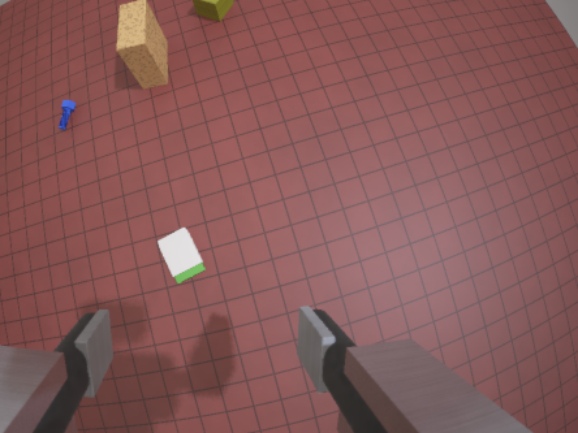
Estimate, in the real 3D scene, the distance from the spot at 7,189 to the bolt at 67,113. In centimetres, please. Return JSON. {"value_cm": 12.2}
Does the plug at 181,255 fall at a range of less than 20 cm from the camera? Return JSON. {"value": false}
Camera distance of the spot at 83,209? In centimetres, please. Return JSON. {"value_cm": 37.3}
